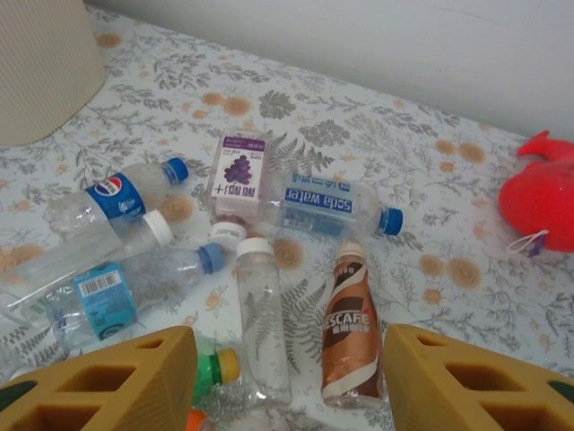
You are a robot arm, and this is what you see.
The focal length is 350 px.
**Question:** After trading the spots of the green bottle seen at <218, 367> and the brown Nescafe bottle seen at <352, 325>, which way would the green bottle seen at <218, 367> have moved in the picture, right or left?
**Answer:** right

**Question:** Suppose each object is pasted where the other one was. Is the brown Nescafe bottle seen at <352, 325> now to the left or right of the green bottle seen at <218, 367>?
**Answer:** left

